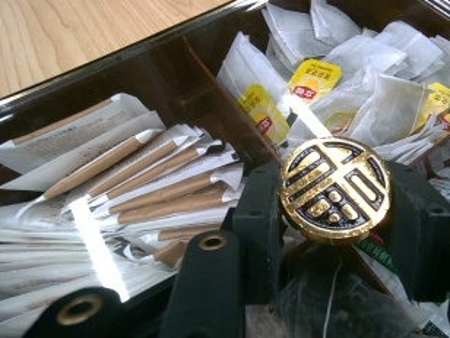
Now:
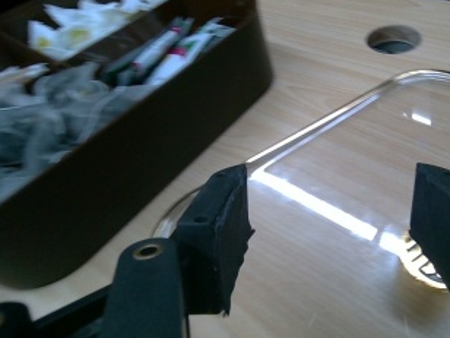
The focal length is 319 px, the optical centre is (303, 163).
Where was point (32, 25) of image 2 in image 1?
[240, 43]
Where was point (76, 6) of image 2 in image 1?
[302, 8]
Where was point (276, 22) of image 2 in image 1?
out of view
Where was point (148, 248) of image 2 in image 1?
on the gripper
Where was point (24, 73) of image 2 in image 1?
hidden
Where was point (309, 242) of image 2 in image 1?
out of view
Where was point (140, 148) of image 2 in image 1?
out of view
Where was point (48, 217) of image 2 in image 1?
out of view
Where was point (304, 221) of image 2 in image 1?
out of view
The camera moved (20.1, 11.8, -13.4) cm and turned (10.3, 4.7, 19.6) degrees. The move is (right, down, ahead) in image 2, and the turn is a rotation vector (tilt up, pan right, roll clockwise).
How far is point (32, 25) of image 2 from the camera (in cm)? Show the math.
Same point in image 1: (240, 43)
Lens distortion: small
Without the rotation = (240, 43) rotated by (-10.3, -4.7, -19.6) degrees = (189, 133)
Shift in x = 189 - 32 = 157 px
Pixels from centre = 189 - 303 = -114 px
Depth = (focal length × move right - pixels from centre × move ahead) / shift = (319 × 20.1 - (-114) × (-13.4)) / 157 = (6411.9 - 1527.6) / 157 = 4884.3 / 157 = 31.1 cm
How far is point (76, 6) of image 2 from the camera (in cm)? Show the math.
Same point in image 1: (302, 8)
Lens distortion: small
Without the rotation = (302, 8) rotated by (-10.3, -4.7, -19.6) degrees = (237, 85)
Shift in x = 237 - 76 = 161 px
Pixels from centre = 237 - 303 = -66 px
Depth = (focal length × move right - pixels from centre × move ahead) / shift = (319 × 20.1 - (-66) × (-13.4)) / 161 = (6411.9 - 884.4) / 161 = 5527.5 / 161 = 34.3 cm
